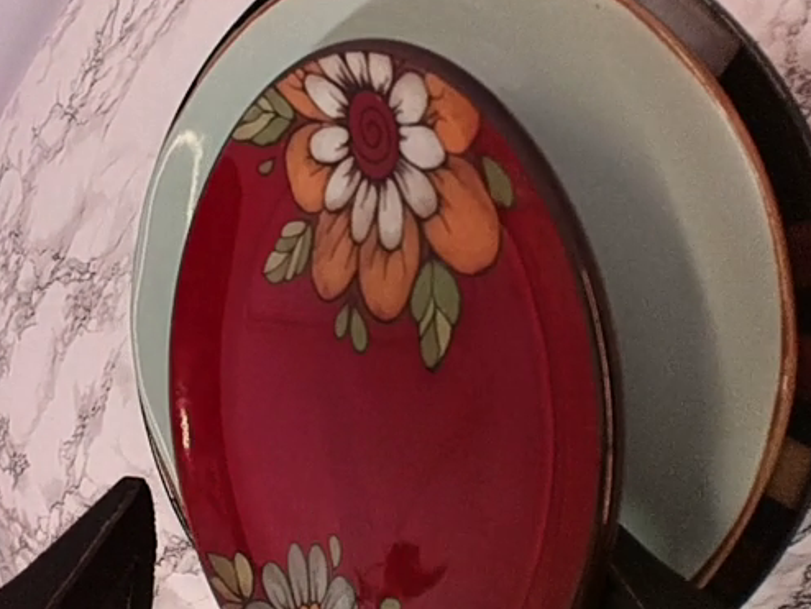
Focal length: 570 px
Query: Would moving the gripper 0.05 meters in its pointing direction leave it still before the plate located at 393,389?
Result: Nope.
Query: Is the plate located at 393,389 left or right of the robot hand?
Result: That's right.
